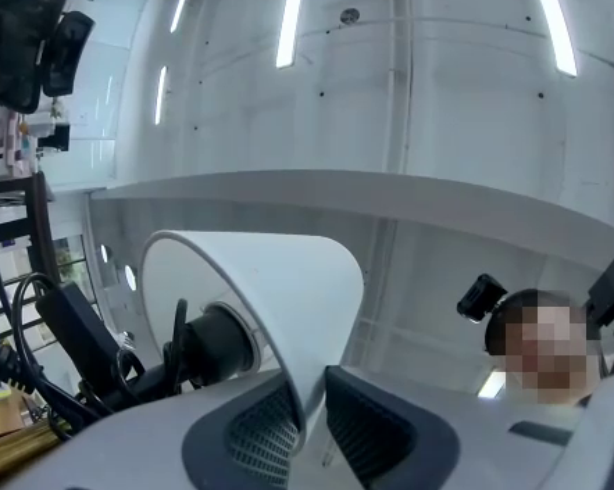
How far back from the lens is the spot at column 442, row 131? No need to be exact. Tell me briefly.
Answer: Approximately 6 feet.
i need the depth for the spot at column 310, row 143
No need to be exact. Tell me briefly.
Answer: Roughly 9 feet from the viewpoint.
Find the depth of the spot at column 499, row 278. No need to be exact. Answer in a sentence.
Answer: The depth is 6 feet.
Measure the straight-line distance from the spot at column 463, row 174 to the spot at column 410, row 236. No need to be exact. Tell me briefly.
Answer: Straight line: 3 feet.
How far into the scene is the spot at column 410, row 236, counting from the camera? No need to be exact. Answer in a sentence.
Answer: The depth is 7 feet.
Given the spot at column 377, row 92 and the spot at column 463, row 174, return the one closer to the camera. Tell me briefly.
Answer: Going with the spot at column 463, row 174.
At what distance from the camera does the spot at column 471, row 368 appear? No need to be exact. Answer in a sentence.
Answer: That's 6 feet.
